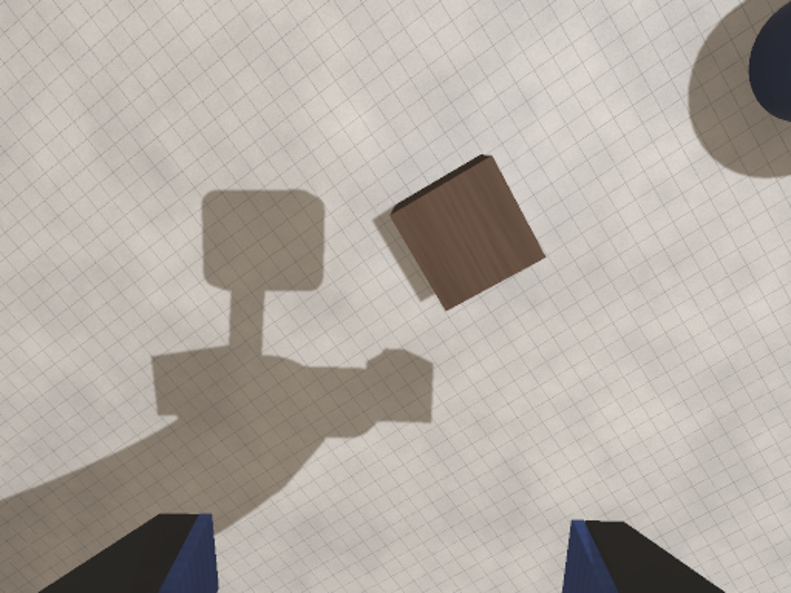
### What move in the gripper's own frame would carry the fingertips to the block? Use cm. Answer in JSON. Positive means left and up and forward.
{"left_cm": -3, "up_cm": 3, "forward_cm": 15}

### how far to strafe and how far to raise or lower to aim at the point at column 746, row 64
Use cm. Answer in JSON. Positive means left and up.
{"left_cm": -16, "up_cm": 10}

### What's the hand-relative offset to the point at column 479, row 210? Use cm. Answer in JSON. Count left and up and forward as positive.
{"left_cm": -4, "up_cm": 4, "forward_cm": 15}

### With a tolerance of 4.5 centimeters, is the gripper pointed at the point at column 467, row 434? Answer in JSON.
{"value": false}

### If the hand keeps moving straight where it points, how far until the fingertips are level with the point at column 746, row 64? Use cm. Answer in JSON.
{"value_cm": 19}

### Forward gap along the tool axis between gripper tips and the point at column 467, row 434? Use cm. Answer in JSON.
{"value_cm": 19}

